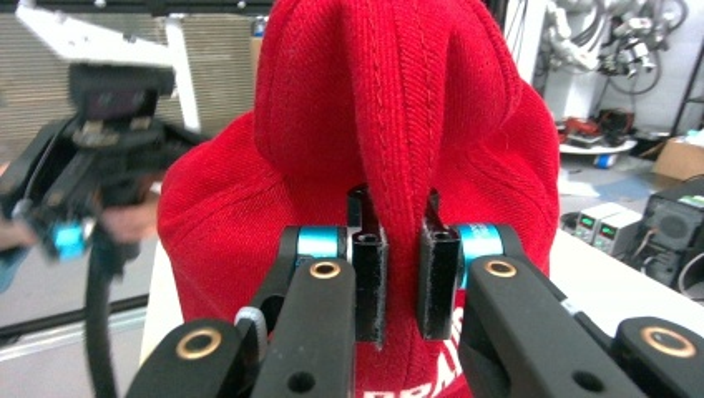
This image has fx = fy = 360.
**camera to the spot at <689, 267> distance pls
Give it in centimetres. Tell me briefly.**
Roughly 128.5 cm.

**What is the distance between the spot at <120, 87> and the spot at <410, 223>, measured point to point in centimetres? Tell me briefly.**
21.6 cm

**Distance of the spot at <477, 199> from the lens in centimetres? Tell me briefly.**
Approximately 13.8 cm.

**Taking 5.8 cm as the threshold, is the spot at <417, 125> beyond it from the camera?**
yep

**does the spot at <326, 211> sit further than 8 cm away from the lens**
yep

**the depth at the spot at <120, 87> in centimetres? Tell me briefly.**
Somewhere near 21.9 cm.

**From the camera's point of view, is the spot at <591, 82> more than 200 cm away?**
yep

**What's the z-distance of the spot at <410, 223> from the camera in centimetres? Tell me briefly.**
9.0 cm.

